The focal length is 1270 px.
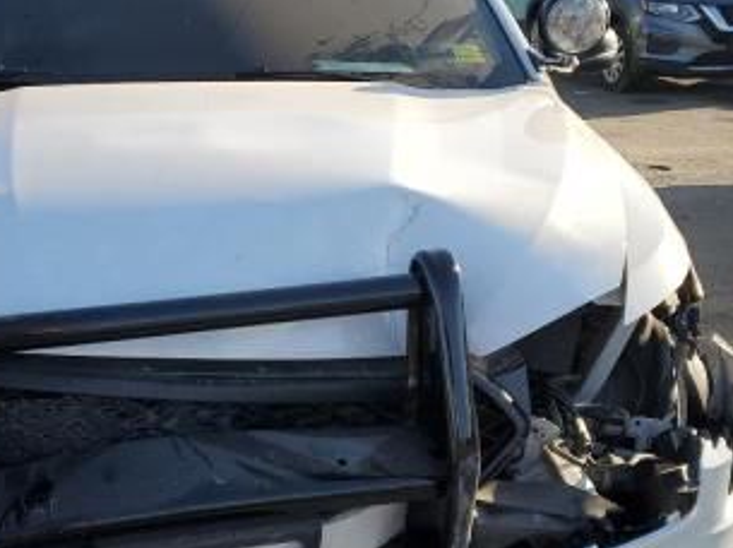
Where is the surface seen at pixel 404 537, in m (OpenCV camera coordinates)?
(0.07, 0.46, 2.20)

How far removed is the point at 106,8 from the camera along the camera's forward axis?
3716 mm

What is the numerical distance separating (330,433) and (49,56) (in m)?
1.87

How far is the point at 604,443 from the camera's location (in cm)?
246

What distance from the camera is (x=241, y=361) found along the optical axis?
2164mm

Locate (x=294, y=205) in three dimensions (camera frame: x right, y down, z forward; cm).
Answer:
(-14, -13, 242)

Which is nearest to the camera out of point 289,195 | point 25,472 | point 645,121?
point 25,472

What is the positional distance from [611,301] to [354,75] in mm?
1322

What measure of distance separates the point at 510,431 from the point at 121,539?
0.71 m

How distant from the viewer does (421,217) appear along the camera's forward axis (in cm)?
241

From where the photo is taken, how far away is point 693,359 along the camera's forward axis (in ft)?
9.58

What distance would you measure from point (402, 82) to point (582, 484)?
1544 millimetres

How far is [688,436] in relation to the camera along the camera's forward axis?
8.02ft

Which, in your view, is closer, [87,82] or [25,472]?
[25,472]

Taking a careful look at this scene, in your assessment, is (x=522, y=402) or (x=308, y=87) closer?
(x=522, y=402)

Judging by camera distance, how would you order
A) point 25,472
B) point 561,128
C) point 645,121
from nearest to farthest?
point 25,472
point 561,128
point 645,121

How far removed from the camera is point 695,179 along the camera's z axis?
8.97 m

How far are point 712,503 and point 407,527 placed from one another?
587mm

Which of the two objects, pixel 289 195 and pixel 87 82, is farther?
pixel 87 82

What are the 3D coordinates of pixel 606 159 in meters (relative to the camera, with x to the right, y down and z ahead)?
(0.54, -0.25, 2.99)

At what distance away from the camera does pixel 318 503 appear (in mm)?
2022

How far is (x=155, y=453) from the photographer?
6.74 feet

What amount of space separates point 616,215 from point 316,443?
0.88 meters
